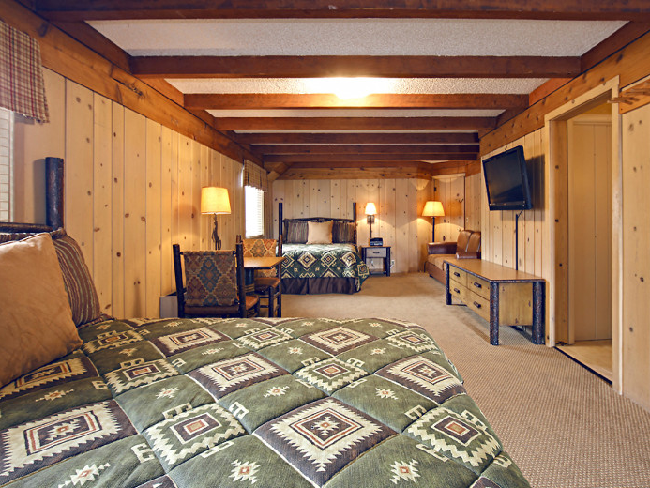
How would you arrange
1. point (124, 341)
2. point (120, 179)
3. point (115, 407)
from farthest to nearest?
point (120, 179) > point (124, 341) > point (115, 407)

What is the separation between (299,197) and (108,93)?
5.46 m

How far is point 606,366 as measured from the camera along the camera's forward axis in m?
2.72

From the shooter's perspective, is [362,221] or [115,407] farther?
[362,221]

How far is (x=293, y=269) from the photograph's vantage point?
5455 millimetres

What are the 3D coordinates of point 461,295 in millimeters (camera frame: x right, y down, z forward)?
(1580, 591, 4175)

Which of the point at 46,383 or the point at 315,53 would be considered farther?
the point at 315,53

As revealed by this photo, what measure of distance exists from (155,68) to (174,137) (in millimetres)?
746

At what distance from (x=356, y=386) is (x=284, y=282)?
4616 millimetres

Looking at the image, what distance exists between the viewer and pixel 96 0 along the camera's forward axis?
1.76 metres

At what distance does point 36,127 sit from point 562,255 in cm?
389

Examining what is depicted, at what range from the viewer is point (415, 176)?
7648 mm

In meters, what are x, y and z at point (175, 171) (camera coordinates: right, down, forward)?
(-1.39, -0.68, 3.25)

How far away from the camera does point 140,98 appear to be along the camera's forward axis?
269cm

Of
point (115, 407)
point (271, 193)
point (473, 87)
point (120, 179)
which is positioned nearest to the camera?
point (115, 407)

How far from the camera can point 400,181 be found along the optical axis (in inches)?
303

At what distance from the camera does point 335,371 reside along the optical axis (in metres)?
1.07

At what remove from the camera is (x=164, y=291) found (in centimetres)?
310

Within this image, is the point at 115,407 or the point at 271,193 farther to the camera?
the point at 271,193

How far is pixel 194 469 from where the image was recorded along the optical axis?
62cm

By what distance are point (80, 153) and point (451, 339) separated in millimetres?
3270

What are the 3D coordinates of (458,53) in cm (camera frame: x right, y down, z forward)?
(94, -136, 256)

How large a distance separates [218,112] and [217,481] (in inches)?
159
